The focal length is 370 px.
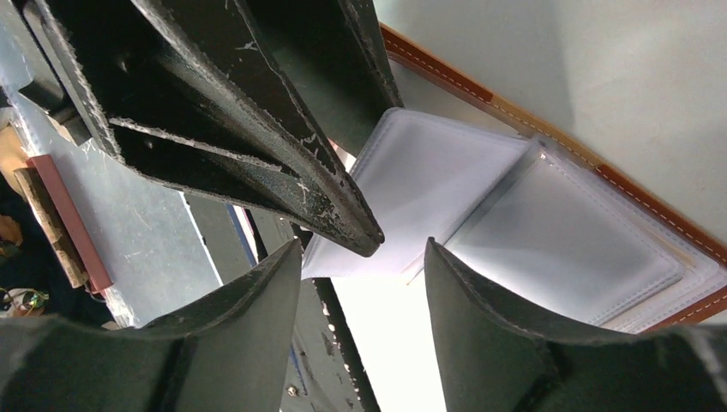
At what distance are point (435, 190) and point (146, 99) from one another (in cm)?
9.1

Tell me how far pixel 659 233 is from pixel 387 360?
17.1cm

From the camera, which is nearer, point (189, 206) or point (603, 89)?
point (603, 89)

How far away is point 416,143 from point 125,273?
0.521 m

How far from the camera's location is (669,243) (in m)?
0.109

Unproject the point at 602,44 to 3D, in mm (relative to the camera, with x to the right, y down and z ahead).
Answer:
(73, -50, 114)

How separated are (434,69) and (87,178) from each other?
1.568 ft

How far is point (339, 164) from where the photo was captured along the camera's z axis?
3.84 inches

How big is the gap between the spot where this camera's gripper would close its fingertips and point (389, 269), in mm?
27

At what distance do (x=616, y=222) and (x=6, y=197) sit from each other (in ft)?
3.549

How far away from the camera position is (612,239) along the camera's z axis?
11.6 centimetres

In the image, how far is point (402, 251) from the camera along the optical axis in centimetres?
15.9

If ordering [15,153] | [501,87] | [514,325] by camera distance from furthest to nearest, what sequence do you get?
[15,153] → [501,87] → [514,325]

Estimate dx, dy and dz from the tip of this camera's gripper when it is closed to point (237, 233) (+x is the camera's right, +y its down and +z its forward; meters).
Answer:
(-0.095, 0.003, 0.127)

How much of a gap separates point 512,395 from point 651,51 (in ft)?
0.355

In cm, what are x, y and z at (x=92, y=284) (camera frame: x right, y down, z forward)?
(-39.4, 11.2, 52.4)

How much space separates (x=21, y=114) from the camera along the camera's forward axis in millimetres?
508

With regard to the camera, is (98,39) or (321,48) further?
(321,48)

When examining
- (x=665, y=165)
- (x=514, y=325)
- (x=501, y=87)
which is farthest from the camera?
(x=501, y=87)

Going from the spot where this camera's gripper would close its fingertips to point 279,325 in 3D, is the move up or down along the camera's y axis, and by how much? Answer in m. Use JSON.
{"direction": "down", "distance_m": 0.017}

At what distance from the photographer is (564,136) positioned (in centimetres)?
12.8

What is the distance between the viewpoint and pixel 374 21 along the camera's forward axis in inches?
4.18

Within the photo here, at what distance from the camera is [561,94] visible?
4.94 inches

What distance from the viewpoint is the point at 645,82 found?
111 millimetres

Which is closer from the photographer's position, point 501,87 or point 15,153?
point 501,87

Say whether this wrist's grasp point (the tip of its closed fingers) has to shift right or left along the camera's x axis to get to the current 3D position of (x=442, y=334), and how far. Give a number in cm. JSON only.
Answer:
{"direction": "right", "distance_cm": 2.5}

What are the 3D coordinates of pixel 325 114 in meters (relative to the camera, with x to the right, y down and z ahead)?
(-0.014, -0.032, 0.128)
